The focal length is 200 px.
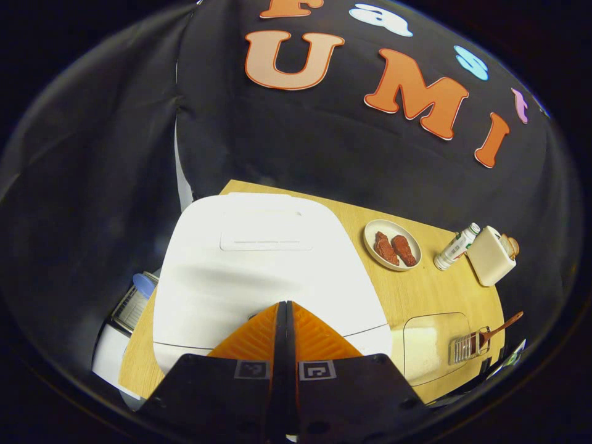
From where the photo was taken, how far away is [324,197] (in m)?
0.766

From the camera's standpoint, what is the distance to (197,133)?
647 mm

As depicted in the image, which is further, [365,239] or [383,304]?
[365,239]

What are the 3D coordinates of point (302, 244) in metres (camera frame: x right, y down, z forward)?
(0.008, 0.031, 0.241)

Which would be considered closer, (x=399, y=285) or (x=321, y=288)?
(x=321, y=288)

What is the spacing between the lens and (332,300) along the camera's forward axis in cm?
18.4

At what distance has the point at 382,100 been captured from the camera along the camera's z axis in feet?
1.467

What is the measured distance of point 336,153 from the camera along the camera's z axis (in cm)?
62.3

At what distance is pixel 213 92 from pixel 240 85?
4.60 inches

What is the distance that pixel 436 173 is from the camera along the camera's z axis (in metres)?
0.573

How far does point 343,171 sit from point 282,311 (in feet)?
2.067

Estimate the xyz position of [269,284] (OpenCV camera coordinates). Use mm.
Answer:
(-27, 72, 190)

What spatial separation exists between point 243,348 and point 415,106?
722mm

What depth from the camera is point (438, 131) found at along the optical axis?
0.461m

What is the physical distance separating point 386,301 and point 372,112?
1.958 feet

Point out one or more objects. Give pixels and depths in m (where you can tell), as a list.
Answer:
- wooden spoon (501, 327)
- white rice cooker (260, 271): 0.201 m
- clear box (433, 345)
- clear chopstick holder (468, 346)

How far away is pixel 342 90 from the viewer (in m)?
0.456

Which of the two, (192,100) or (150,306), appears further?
(192,100)
